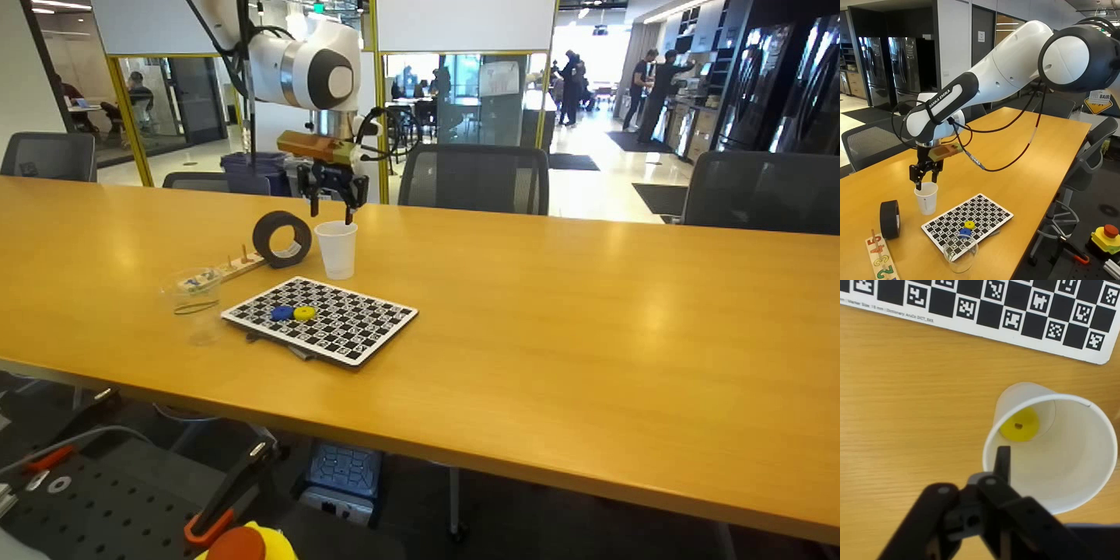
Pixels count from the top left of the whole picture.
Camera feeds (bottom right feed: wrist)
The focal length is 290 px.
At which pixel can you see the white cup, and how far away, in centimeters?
(1057,462), 24.1 centimeters

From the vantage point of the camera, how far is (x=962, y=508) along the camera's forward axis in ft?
0.370

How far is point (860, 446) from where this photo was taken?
0.292 m

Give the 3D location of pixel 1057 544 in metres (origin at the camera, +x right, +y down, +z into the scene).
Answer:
(0.021, 0.034, 0.075)

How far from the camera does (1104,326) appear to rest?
9.77 inches

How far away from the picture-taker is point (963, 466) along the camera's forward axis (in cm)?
30.2

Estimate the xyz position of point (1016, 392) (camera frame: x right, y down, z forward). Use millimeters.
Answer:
(28, -21, 223)

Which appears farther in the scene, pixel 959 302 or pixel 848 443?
pixel 848 443

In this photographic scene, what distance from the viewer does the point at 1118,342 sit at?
25.8cm

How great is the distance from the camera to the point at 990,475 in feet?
0.406

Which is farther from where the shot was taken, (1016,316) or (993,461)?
(1016,316)

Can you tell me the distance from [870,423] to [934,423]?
5.8cm

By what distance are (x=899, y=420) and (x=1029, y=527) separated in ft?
0.720

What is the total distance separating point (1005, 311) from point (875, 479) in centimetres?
20.8

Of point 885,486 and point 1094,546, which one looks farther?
point 885,486

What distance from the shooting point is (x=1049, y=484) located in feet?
0.714

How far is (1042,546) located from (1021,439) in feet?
0.699

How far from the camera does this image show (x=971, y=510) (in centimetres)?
11.4
